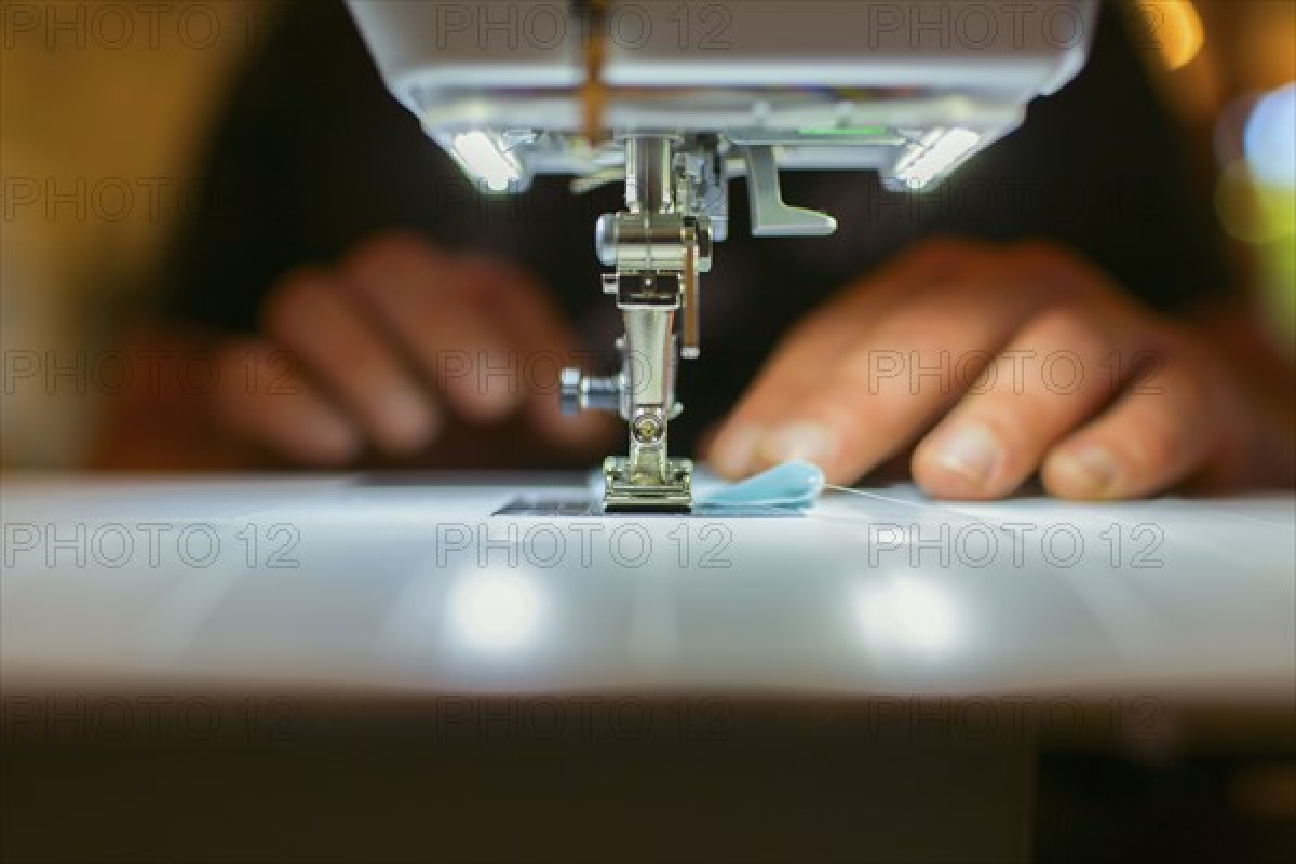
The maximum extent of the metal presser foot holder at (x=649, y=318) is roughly 7.5 centimetres.
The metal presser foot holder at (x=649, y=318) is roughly 1.5 centimetres across.
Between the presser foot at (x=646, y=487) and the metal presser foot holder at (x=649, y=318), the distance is 3.6 centimetres.
